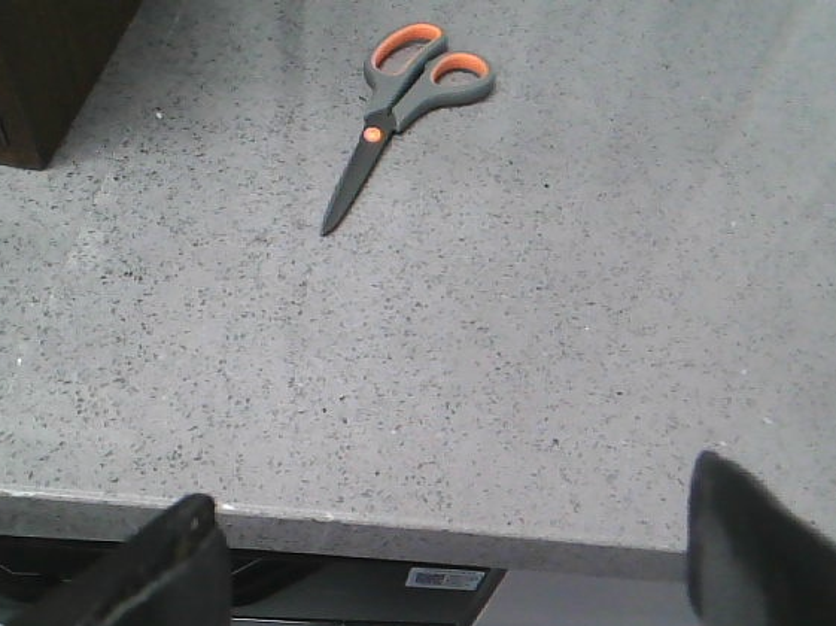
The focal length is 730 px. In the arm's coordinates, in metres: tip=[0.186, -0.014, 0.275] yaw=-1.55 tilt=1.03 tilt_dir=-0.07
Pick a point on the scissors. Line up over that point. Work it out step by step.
Scissors: at (409, 93)
Going straight down, the gripper lands: below the picture
Error right in the picture ≈ -0.006 m
Error up in the picture ≈ 0.349 m
Picture right, in the arm's axes = (cos(yaw), sin(yaw)) = (cos(-1.55), sin(-1.55)) = (0.021, -1.000)
Picture up, in the arm's axes = (-sin(yaw), cos(yaw)) = (1.000, 0.021)
Move = error right × picture right + error up × picture up = -0.006 × (0.021, -1.000) + 0.349 × (1.000, 0.021) = (0.349, 0.013) m
Goal = tip + move = (0.186, -0.014) + (0.349, 0.013) = (0.535, -0.001) m
Length of the move = √(0.349² + 0.013²) = 0.349 m
Lined up before the move (within 0.02 m)? 0.349 ≥ 0.02, so no
